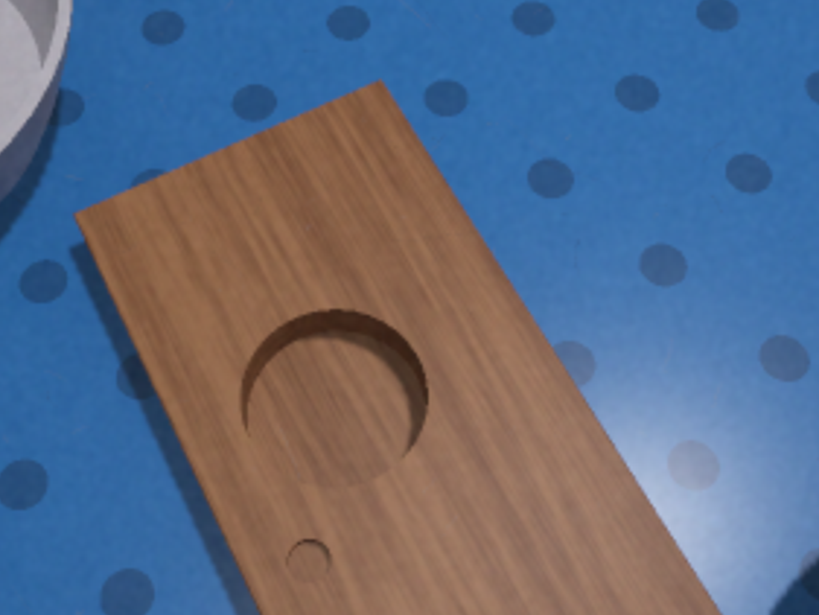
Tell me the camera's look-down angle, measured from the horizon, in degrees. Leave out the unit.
66
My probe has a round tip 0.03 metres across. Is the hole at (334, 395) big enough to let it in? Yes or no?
Yes
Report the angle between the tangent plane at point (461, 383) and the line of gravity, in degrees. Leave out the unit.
90
